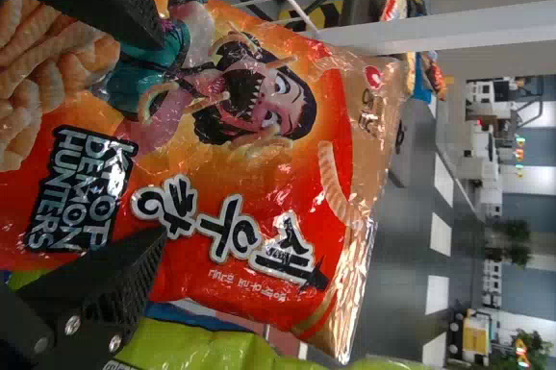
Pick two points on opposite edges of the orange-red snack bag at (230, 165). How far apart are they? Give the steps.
Physical span ≈ 15.1 cm
Edge pixels: (44, 115), (371, 204)
Span in the image = sqrt((371 - 44)^2 + (204 - 115)^2) = 339 px
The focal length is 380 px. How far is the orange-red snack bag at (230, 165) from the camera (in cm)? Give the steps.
Distance = focal length * physical span / span in the image = 380 * 15.1 / 339 = 16.9 cm
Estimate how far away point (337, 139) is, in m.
0.191
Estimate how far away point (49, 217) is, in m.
0.143
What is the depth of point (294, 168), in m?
0.177
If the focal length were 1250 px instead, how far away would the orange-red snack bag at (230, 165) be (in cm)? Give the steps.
Distance = focal length * physical span / span in the image = 1250 * 15.1 / 339 = 55.7 cm
